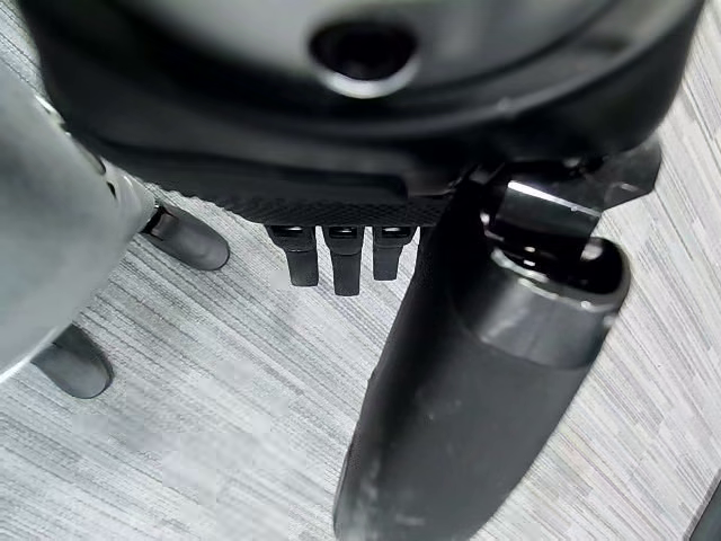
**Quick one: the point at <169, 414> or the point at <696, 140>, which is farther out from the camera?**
the point at <696, 140>

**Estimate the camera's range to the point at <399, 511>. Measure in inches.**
3.3 inches

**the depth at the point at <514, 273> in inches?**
2.4 inches

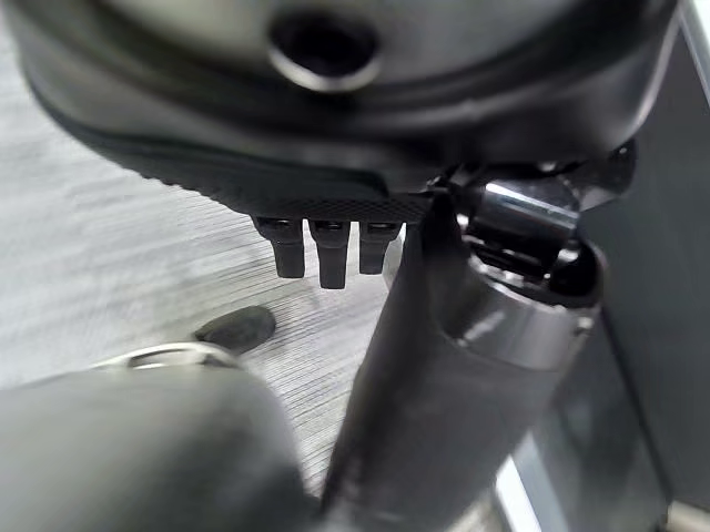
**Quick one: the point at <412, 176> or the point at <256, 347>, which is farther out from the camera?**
the point at <256, 347>

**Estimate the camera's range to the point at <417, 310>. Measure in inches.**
3.1 inches

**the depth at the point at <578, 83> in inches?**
1.8 inches

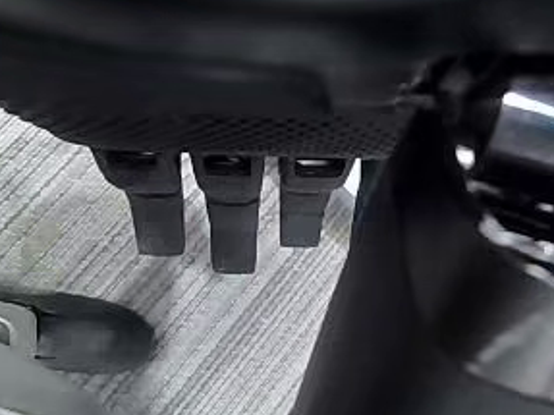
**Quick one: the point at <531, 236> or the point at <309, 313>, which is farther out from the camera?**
the point at <309, 313>

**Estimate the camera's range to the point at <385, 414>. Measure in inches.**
2.8 inches

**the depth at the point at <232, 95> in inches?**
2.8 inches

